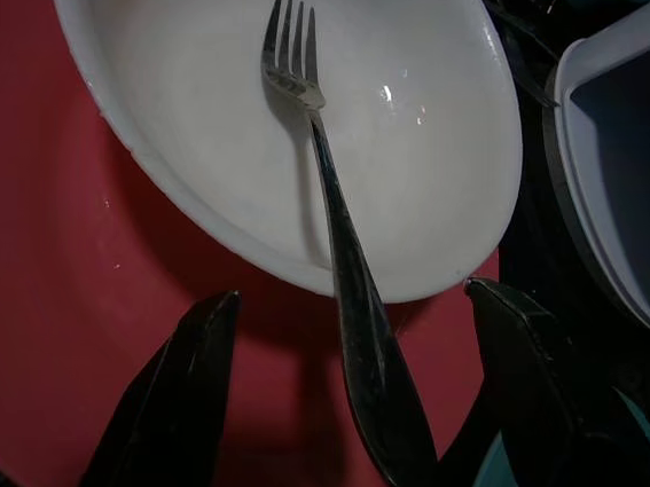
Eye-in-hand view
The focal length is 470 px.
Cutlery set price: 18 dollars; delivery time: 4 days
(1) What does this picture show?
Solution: A metal fork rests across the rim of a white dish that sits on a red surface, with dark gripper fingers in the foreground.
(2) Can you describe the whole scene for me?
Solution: A shiny metal fork leans over the edge of a white dish, its tines inside and its handle hanging out over a smooth red surface. Two dark gripper fingers reach in from the bottom, one on each side of the handle. On the right, part of a pale-rimmed container stands against a dark, cluttered background.
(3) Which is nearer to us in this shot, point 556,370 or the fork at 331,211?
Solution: point 556,370
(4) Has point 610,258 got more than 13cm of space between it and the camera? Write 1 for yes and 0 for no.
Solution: 1
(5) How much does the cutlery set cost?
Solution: 18 dollars
